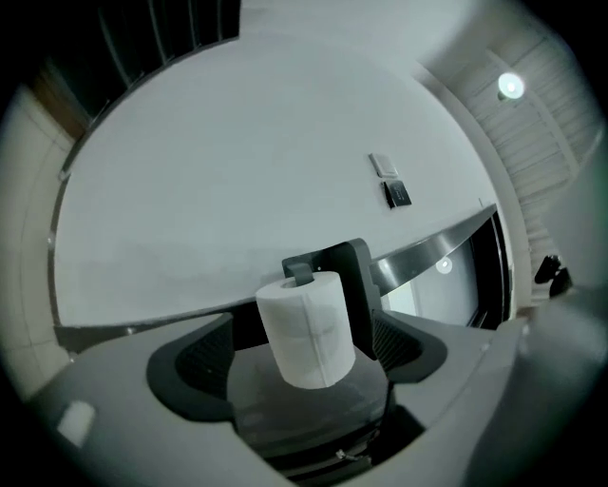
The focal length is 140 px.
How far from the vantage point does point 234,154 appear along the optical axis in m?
0.288

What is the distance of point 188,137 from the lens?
10.30 inches

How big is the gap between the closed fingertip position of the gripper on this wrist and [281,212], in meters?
0.227

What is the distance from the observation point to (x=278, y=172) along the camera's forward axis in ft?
1.013

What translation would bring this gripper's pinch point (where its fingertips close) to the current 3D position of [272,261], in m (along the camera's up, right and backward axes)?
(0.016, -0.071, -0.167)

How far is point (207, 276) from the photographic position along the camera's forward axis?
0.787 ft

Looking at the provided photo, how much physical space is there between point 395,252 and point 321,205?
0.206 m

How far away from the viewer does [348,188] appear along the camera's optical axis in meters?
0.352

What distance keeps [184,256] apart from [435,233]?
2.476 ft

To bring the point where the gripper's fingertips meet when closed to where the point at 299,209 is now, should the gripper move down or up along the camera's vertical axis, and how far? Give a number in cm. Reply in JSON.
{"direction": "up", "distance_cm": 12.5}

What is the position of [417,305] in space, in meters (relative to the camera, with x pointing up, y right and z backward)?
(-0.304, 0.542, -0.547)

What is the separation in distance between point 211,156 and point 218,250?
0.737 ft

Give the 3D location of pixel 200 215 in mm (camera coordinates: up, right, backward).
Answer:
(55, -210, -253)

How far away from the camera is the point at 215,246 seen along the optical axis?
253mm

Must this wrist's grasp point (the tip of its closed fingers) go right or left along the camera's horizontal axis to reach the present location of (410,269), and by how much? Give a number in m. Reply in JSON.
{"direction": "right", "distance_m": 0.258}

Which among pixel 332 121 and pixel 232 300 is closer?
pixel 232 300

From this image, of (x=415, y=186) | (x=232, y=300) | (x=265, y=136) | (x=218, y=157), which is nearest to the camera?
(x=232, y=300)

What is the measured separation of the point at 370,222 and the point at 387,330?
31.7 centimetres

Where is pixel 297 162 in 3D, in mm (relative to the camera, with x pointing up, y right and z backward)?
(198, -15, -327)

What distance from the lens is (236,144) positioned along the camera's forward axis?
0.293 m

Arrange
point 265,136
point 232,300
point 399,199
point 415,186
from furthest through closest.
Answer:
point 415,186
point 399,199
point 265,136
point 232,300

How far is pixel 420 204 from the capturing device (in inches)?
16.83

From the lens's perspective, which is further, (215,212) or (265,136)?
(265,136)

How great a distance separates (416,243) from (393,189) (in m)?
0.174

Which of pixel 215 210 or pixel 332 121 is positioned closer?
pixel 215 210

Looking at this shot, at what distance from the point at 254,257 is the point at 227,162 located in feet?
0.747

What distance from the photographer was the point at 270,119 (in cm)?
32.9
